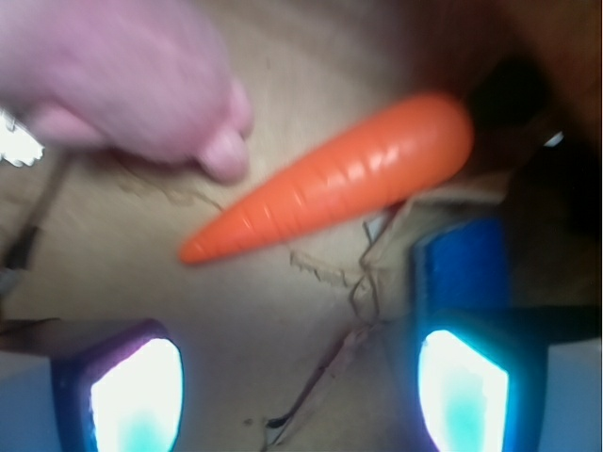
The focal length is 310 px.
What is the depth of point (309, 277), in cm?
11.1
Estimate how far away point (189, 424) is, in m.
0.101
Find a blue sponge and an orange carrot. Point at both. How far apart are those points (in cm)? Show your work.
Blue sponge: at (464, 265), depth ≈ 10.0 cm
Orange carrot: at (339, 188), depth ≈ 8.8 cm
Gap in the image plane ≈ 4.9 cm
Depth gap = 10.0 - 8.8 = 1.2 cm
Straight-line distance = sqrt(gap in the image plane^2 + depth gap^2) = sqrt(4.9^2 + 1.2^2) = 5.0 cm
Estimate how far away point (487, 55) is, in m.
0.093
